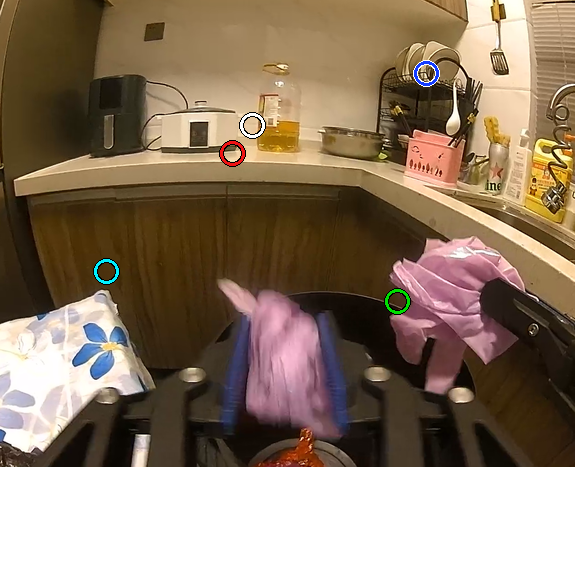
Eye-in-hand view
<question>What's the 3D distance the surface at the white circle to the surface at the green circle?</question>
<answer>roughly 35.6in</answer>
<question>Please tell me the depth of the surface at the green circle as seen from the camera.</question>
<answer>roughly 22.5in</answer>
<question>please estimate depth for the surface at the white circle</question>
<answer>roughly 44.4in</answer>
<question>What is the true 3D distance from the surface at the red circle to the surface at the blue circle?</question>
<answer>roughly 30.0in</answer>
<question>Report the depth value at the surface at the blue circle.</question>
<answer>roughly 32.7in</answer>
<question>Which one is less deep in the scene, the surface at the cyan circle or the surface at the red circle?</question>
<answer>the surface at the cyan circle</answer>
